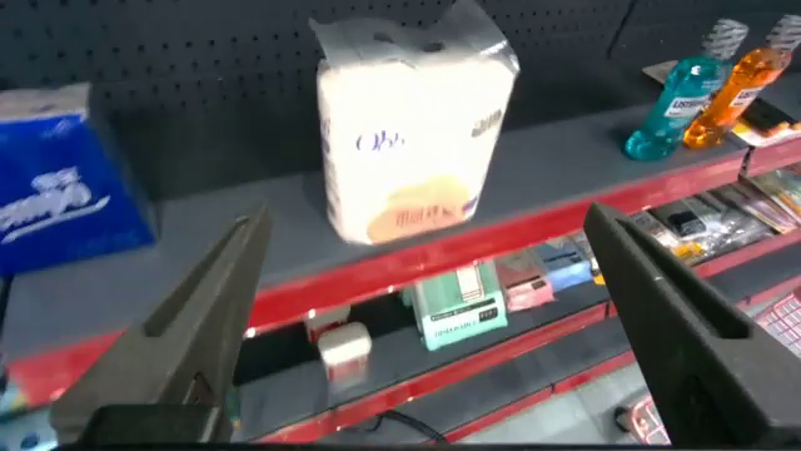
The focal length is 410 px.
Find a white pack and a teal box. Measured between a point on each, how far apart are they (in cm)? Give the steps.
White pack: pixel (416, 83), depth ≈ 29.0 cm
Teal box: pixel (457, 300), depth ≈ 76.9 cm
Gap in the image plane ≈ 25.2 cm
Depth gap = 76.9 - 29.0 = 47.9 cm
Distance = √(gap in the image plane² + depth gap²) = √(25.2² + 47.9²) = 54.1 cm
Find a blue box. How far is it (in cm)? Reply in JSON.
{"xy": [76, 214], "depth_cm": 32.3}
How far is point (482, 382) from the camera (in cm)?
111.1
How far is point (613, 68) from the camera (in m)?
0.715
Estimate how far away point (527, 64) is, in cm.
68.5
